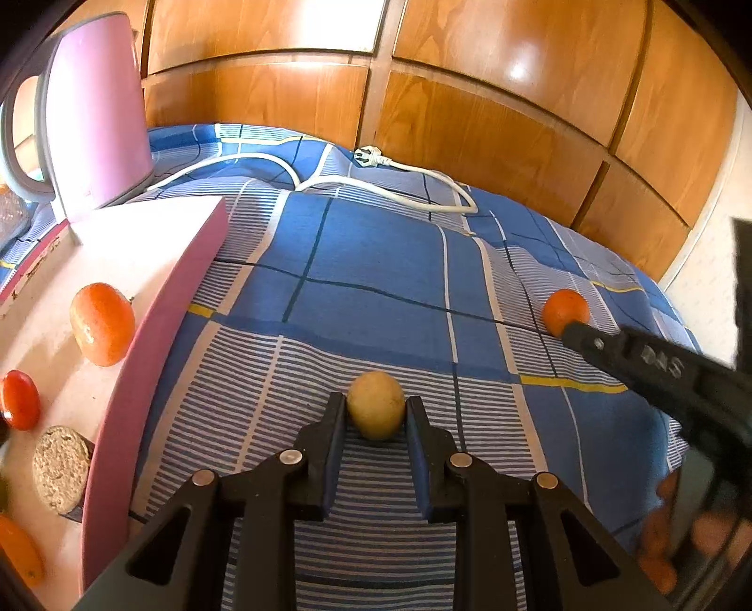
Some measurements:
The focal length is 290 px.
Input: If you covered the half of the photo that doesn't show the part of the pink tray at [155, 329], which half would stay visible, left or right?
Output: Left.
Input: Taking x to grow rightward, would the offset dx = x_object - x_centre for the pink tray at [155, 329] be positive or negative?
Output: Negative.
